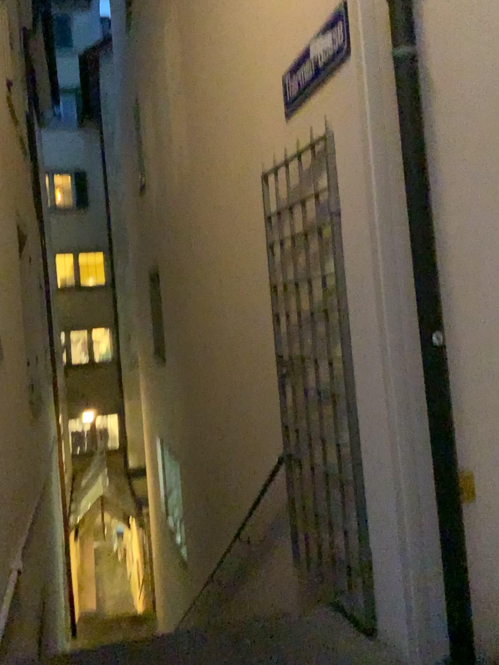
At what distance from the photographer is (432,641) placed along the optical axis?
2606mm

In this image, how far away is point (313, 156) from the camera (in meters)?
3.16

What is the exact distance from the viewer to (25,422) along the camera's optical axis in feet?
14.4

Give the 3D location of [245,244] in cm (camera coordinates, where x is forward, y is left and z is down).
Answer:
(456, 3, -59)

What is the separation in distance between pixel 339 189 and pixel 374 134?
0.35 meters

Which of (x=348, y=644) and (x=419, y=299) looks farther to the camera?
(x=348, y=644)

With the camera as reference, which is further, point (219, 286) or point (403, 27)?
point (219, 286)

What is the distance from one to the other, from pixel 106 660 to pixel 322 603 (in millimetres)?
1027

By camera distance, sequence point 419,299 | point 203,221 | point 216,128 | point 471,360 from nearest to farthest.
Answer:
point 419,299, point 471,360, point 216,128, point 203,221

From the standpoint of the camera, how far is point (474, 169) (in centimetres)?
284

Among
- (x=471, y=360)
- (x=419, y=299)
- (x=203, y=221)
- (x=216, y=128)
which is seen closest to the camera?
(x=419, y=299)

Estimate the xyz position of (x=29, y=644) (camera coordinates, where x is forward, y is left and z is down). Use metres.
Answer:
(3.27, 1.03, 1.46)

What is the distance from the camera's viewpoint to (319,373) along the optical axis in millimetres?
3373

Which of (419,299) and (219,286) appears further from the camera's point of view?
(219,286)

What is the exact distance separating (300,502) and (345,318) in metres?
1.34

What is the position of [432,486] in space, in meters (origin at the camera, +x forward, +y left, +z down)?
(2.55, -0.67, 0.56)

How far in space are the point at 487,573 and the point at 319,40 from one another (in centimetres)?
230

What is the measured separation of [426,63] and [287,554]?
282 centimetres

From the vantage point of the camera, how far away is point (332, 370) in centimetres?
315

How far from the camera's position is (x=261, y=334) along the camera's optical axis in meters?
4.70

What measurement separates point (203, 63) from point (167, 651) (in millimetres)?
3509

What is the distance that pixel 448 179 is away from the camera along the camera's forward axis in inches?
110

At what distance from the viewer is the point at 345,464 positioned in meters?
3.10
